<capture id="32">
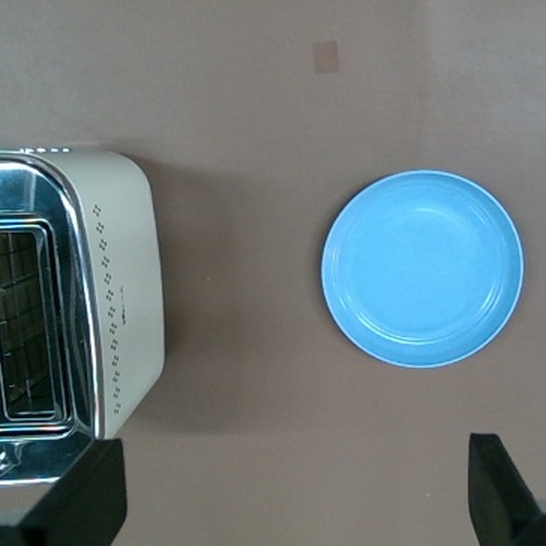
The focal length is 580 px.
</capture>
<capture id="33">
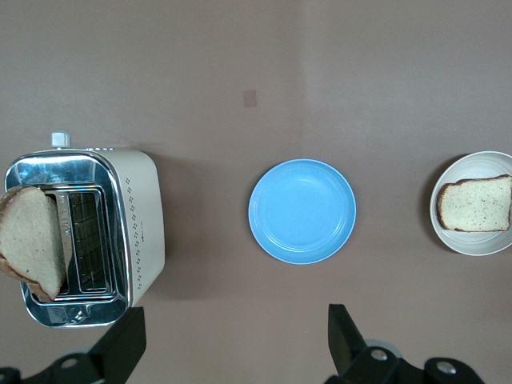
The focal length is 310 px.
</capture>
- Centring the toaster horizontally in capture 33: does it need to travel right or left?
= right
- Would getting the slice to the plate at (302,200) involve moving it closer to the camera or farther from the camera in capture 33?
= farther
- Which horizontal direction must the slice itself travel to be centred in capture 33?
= right
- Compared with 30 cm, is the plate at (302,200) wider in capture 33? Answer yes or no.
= No
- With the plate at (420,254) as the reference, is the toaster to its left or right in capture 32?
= left
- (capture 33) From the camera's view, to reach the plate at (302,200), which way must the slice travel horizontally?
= right
